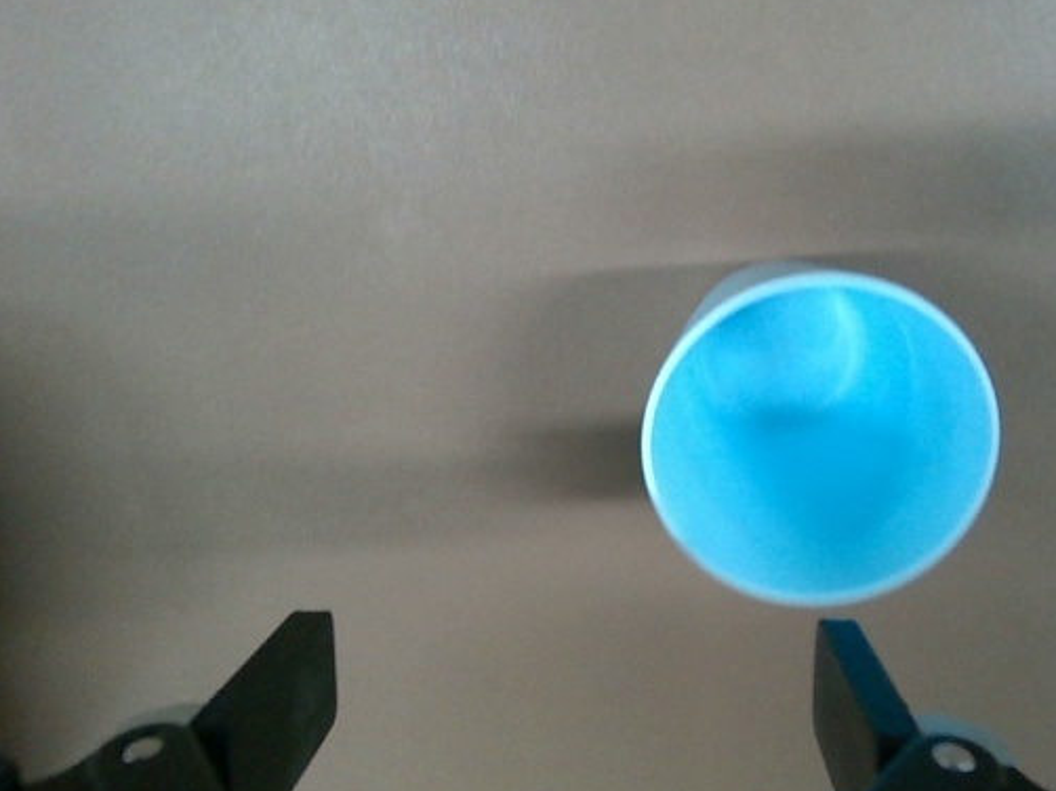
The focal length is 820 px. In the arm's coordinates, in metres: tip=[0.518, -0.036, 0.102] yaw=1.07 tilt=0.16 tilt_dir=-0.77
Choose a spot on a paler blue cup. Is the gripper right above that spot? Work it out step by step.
Paler blue cup: at (819, 444)
Spot straight below the gripper: (609, 463)
Error right in the picture ≈ 0.065 m
Error up in the picture ≈ 0.012 m
Picture right, in the arm's axes = (cos(yaw), sin(yaw)) = (cos(1.07), sin(1.07)) = (0.480, 0.877)
Picture up, in the arm's axes = (-sin(yaw), cos(yaw)) = (-0.877, 0.480)
Move = error right × picture right + error up × picture up = 0.065 × (0.480, 0.877) + 0.012 × (-0.877, 0.480) = (0.021, 0.063) m
Goal = tip + move = (0.518, -0.036) + (0.021, 0.063) = (0.539, 0.027) m
Distance to move = √(0.021² + 0.063²) = 0.066 m
Lined up (within 0.02 m)? 0.066 ≥ 0.02, so no
